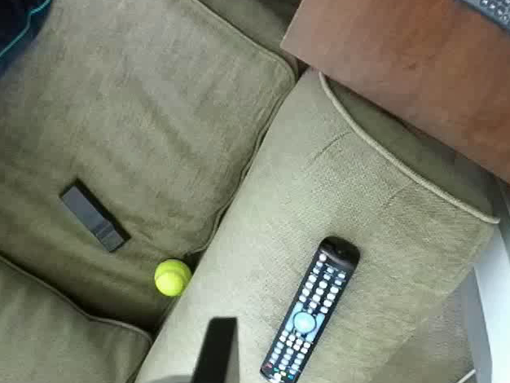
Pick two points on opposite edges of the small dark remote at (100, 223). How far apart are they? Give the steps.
Physical size ≈ 12.5 cm
Edge pixels: (68, 188), (121, 245)
Apparent size = sqrt((121 - 68)^2 + (245 - 188)^2) = 78 px
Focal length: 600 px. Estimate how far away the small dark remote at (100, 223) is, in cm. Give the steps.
Depth = focal length * physical size / apparent size = 600 * 12.5 / 78 = 96.2 cm
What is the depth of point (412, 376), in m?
1.560
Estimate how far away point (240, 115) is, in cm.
90.4
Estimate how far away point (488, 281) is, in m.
0.783
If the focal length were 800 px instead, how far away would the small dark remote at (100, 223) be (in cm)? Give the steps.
Depth = focal length * physical size / apparent size = 800 * 12.5 / 78 = 128.2 cm
